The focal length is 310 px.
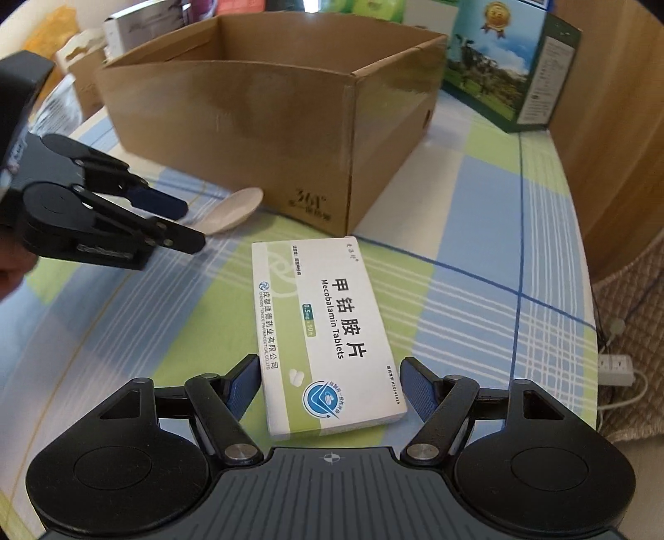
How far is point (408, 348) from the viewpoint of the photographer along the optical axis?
18.9 centimetres

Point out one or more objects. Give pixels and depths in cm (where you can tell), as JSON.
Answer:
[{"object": "spoon", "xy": [233, 212], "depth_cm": 23.2}, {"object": "power strip", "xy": [618, 366]}, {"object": "open cardboard box", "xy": [249, 116], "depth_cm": 17.4}, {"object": "wooden panel", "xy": [614, 125]}]

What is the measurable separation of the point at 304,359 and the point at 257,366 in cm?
2.2

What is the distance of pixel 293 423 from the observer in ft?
0.394

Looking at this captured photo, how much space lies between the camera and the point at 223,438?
0.201ft

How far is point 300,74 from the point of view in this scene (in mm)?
133

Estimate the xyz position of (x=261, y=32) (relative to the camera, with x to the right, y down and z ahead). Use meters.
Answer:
(-0.094, -0.340, 0.303)

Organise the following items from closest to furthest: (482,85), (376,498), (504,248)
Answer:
1. (376,498)
2. (504,248)
3. (482,85)

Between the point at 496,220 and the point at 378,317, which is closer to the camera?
the point at 378,317

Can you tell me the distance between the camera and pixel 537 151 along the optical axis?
1.084ft

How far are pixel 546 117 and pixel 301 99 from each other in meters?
0.439

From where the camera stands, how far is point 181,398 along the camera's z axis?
0.265 ft

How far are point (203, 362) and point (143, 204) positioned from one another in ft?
0.455

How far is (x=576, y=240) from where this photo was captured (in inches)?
9.65

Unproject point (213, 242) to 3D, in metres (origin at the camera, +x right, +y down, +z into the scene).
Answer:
(-0.094, -0.035, 0.233)

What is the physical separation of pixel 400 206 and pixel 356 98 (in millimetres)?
131

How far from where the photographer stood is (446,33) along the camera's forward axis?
0.296 m

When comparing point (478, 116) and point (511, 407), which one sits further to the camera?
point (478, 116)
